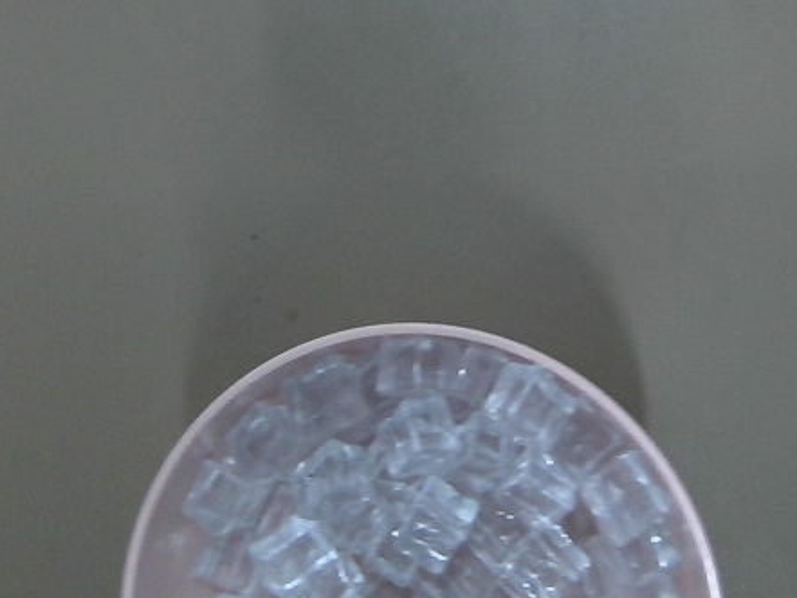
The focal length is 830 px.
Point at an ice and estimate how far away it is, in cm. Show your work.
Position in the image: (626, 499)
Opposite edges: (603, 467), (644, 528)
Apparent span = √((644 − 603)² + (528 − 467)²) = 73 px
True span ≈ 2.5 cm
Distance = focal length × true span ÷ apparent span = 830 × 2.5 ÷ 73 = 28.4 cm
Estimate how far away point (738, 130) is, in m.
0.365
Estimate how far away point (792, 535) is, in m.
0.356
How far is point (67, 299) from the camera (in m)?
0.385
